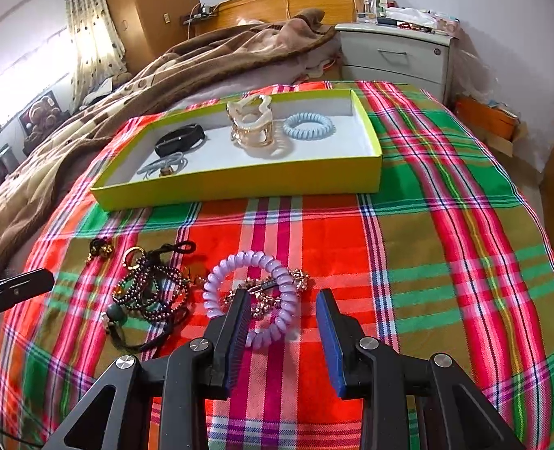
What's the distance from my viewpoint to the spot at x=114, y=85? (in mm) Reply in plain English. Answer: The spot at x=114, y=85 sits 1710 mm from the camera.
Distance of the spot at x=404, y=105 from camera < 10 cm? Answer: no
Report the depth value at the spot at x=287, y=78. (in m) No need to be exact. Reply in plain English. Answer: The camera sees the spot at x=287, y=78 at a depth of 0.68 m.
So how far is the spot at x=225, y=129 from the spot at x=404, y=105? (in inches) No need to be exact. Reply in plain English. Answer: The estimated distance from the spot at x=404, y=105 to the spot at x=225, y=129 is 9 in.
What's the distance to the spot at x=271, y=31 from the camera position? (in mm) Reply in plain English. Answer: Relative to the camera, the spot at x=271, y=31 sits at a depth of 871 mm.
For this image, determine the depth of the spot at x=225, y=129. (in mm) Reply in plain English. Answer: From the viewpoint of this photo, the spot at x=225, y=129 is 294 mm away.
